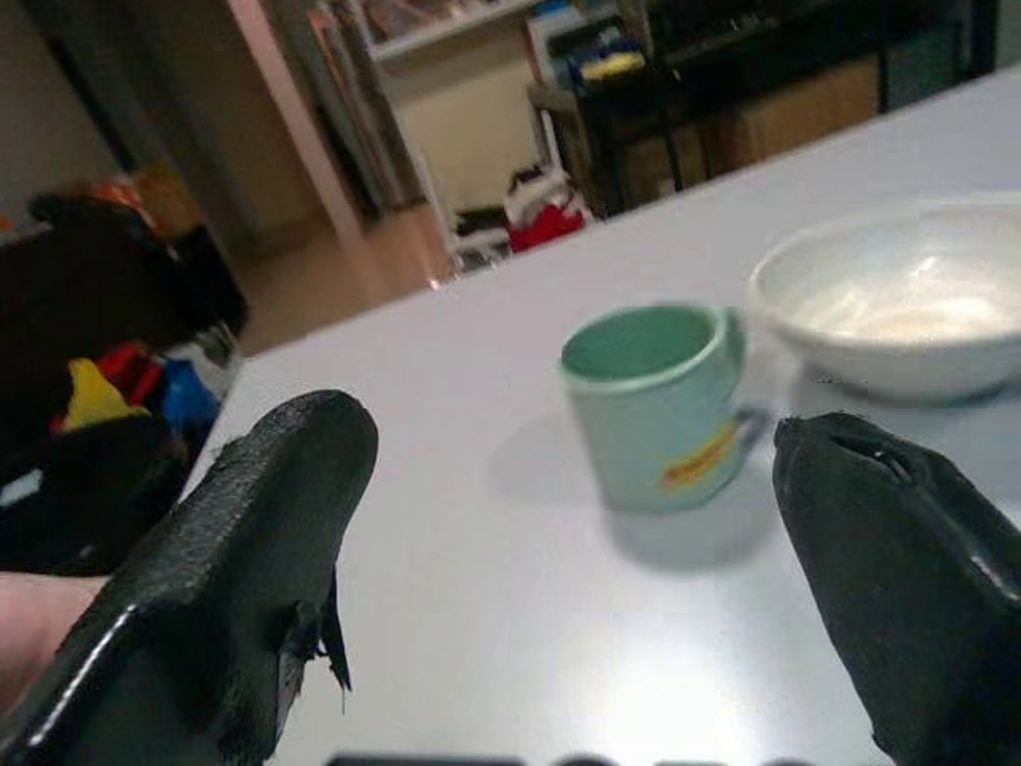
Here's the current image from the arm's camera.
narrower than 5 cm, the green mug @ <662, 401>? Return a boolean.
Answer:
False
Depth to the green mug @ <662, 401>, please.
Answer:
Roughly 29.4 cm from the viewpoint.
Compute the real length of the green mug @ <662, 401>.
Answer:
Around 10.8 cm long.
